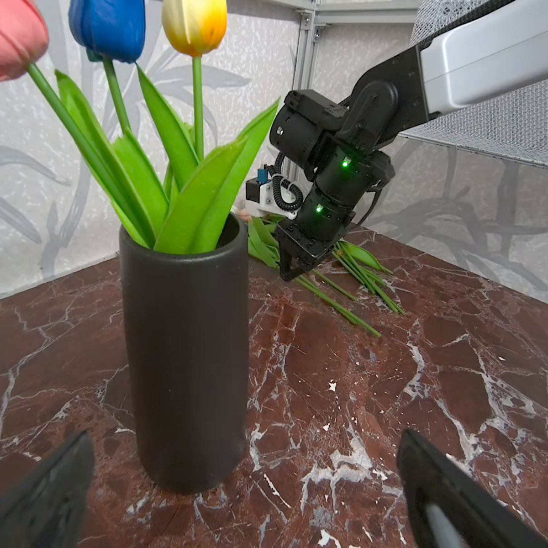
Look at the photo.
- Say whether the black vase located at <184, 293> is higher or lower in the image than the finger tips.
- The black vase located at <184, 293> is higher in the image.
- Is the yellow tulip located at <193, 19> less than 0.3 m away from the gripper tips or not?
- yes
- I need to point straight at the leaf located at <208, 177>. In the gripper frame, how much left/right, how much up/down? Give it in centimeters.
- Shift 2 cm left and 6 cm up.
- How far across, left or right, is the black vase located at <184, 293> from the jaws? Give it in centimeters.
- Best guess: 3 cm left.
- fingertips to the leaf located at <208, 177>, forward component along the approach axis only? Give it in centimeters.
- That'd be 9 cm.
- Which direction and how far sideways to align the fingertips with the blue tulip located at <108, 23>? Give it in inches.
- Maybe 2 in left.
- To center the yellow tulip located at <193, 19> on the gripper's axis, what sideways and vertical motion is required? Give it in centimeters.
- You'd move 2 cm left and 12 cm up.
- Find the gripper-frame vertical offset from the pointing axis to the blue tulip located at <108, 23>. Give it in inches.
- It's 5 in up in the gripper's frame.
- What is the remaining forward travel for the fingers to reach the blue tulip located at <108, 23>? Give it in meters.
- Still 0.11 m.
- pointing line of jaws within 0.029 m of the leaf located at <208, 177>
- no
